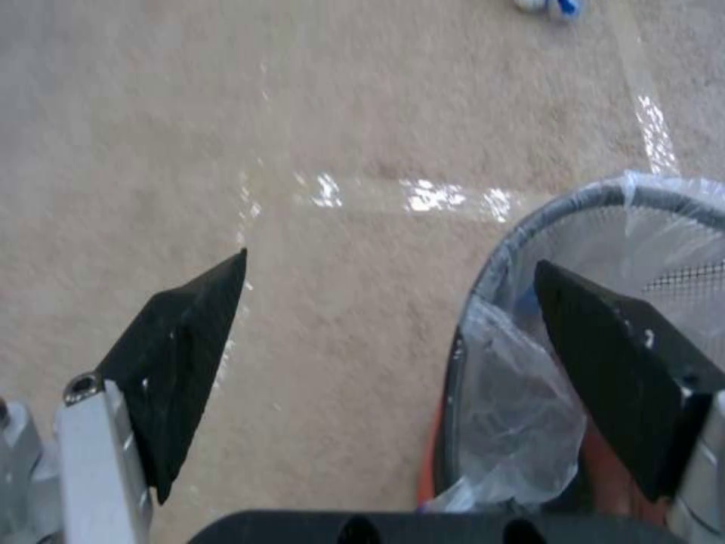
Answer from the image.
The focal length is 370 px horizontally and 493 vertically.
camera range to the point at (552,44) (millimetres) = 637
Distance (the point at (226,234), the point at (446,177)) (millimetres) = 316
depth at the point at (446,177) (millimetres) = 538
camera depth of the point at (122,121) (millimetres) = 566
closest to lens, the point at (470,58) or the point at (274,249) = point at (274,249)
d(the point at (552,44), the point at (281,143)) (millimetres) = 486
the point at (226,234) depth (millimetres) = 500
